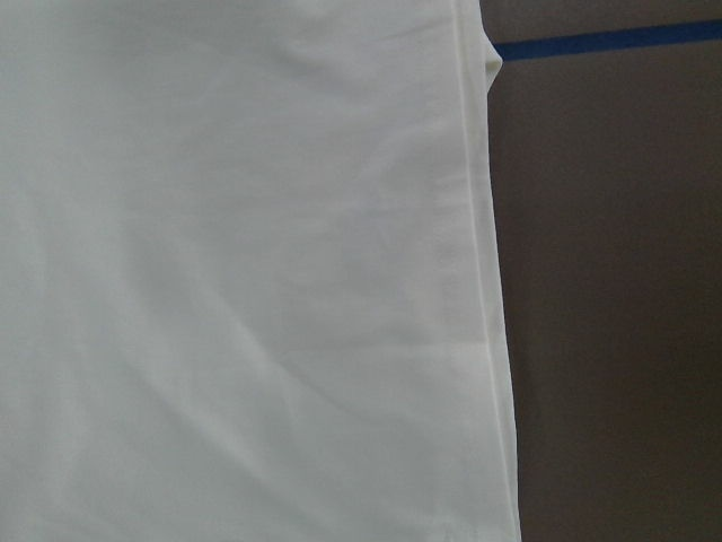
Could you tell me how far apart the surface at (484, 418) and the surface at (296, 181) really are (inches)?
6.4 inches

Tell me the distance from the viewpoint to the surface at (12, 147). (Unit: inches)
11.9 inches

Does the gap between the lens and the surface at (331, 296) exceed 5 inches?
yes

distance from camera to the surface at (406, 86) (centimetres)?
27.3 centimetres

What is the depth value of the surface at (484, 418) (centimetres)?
27.5 centimetres

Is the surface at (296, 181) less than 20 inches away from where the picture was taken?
yes

